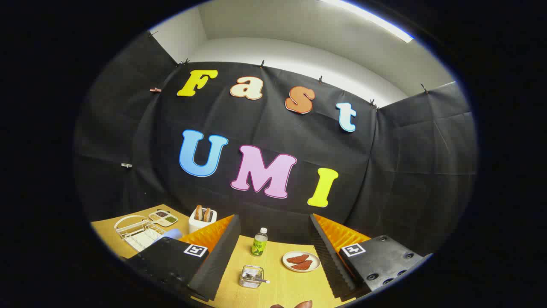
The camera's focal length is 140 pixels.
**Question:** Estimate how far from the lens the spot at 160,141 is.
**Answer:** around 75.0 cm

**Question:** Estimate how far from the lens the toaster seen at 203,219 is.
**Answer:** around 52.9 cm

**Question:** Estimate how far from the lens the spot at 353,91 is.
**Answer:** around 96.7 cm

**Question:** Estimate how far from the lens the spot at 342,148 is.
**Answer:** around 89.6 cm

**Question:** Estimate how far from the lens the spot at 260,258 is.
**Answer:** around 50.9 cm

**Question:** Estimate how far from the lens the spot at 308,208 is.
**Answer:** around 84.0 cm

